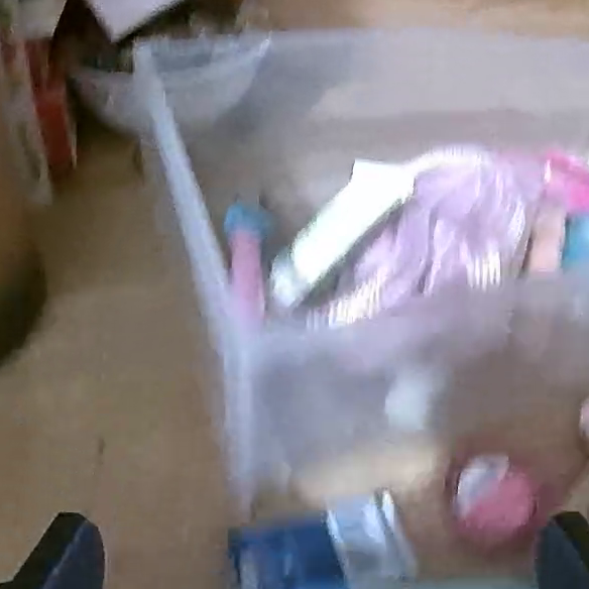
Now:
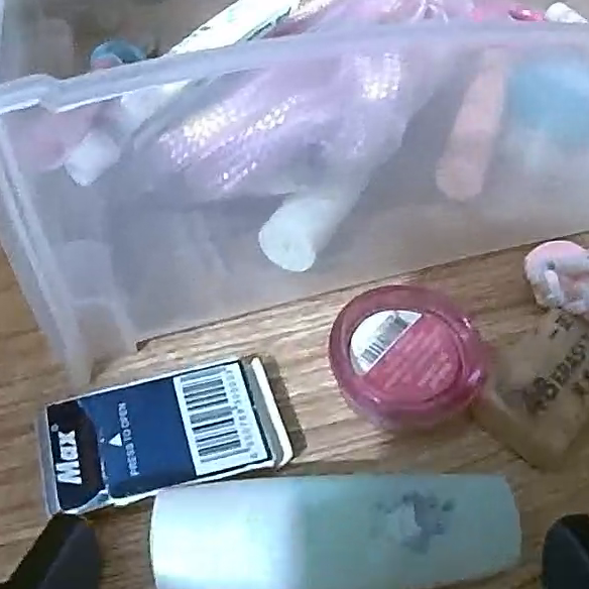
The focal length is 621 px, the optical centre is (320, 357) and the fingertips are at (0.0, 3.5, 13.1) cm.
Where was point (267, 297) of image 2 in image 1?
[387, 449]
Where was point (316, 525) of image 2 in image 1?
out of view
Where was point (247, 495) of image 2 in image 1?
out of view
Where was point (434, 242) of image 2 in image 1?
[509, 398]
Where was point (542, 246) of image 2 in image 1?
out of view
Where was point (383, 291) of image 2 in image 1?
[476, 446]
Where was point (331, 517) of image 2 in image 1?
out of view
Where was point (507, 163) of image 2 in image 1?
[564, 329]
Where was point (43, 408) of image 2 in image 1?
[220, 539]
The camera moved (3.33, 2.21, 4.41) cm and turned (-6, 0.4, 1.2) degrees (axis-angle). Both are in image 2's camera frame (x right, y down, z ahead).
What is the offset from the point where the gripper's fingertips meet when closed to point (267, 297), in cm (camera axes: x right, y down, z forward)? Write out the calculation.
Match in image 1: (387, 449)
Lens distortion: small
Without the rotation = (387, 449) rotated by (6, -0.4, -1.2) degrees = (383, 382)
Shift in x = 383 - 267 = 116 px
Pixels from centre = 383 - 320 = 63 px
Depth = (focal length · move right - pixels from centre · move ahead) / shift = (621 · 3.33 - 63 · 4.41) / 116 = (2067.93 - 277.83) / 116 = 1790.1 / 116 = 15.4 cm
Right of the camera = (x - centre x) · depth / focal length = (267 - 320) · 15.4 / 621 = -1.3 cm
Down from the camera = (y - centre y) · depth / focal length = (297 - 357) · 15.4 / 621 = -1.5 cm
Offset = (right, down, depth) - fingertips = (-1.3, -1.5, 15.4) - (0.0, 3.5, 13.1) = (-1.3, -5.0, 2.3) cm
Would closing now pinch that exact spot? no
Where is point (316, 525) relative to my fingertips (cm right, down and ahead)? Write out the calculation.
Match in image 1: out of view, so can't triangulate
Depth ≈ 11.1 cm
Right of the camera = (x - centre x) · depth / focal length = (316 - 320) · 11.1 / 621 = -0.1 cm
Down from the camera = (y - centre y) · depth / focal length = (525 - 357) · 11.1 / 621 = 3.0 cm
Offset = (right, down, depth) - fingertips = (-0.1, 3.0, 11.1) - (0.0, 3.5, 13.1) = (-0.1, -0.5, -2.0) cm
Would closing now pinch that exact spot? yes
